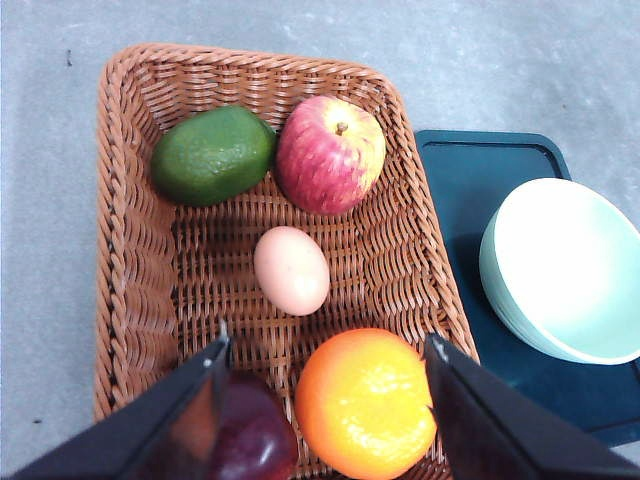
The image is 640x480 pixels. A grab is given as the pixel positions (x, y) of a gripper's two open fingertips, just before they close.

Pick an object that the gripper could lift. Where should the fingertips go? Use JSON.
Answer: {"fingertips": [[222, 281], [343, 275]]}

